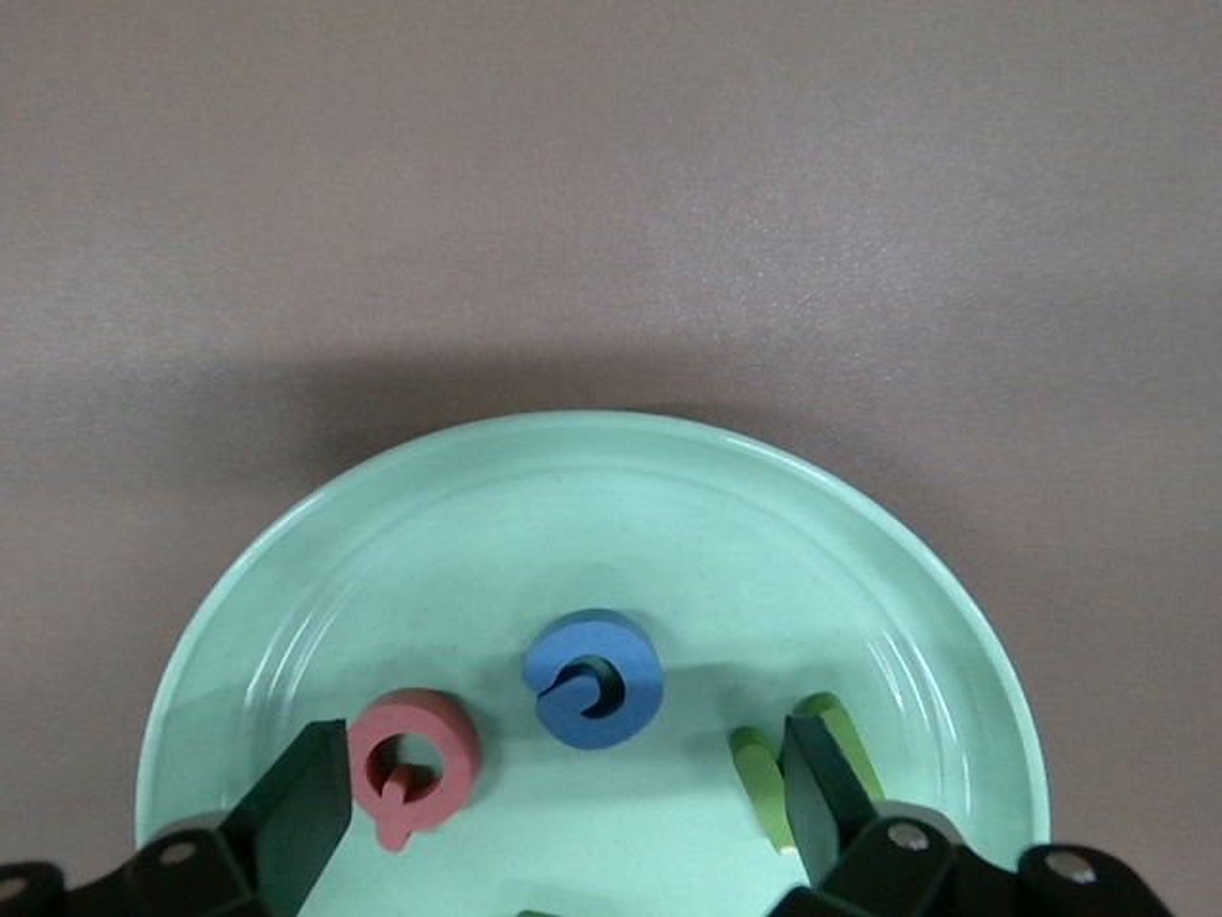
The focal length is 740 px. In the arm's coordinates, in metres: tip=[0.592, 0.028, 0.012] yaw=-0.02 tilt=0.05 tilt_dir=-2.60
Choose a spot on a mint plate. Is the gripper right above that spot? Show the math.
Mint plate: at (573, 526)
Spot straight below the gripper: (568, 719)
Offset right in the image ≈ 0.001 m
Offset up in the image ≈ 0.044 m
Image right, in the arm's axes = (cos(yaw), sin(yaw)) = (cos(-0.02), sin(-0.02)) = (1.000, -0.020)
Image up, in the arm's axes = (-sin(yaw), cos(yaw)) = (0.020, 1.000)
Move = offset right × image right + offset up × image up = 0.001 × (1.000, -0.020) + 0.044 × (0.020, 1.000) = (0.002, 0.044) m
New position = tip + move = (0.592, 0.028) + (0.002, 0.044) = (0.594, 0.072) m
Length of the move = √(0.002² + 0.044²) = 0.044 m
Lined up (within 0.02 m)? 0.044 ≥ 0.02, so no
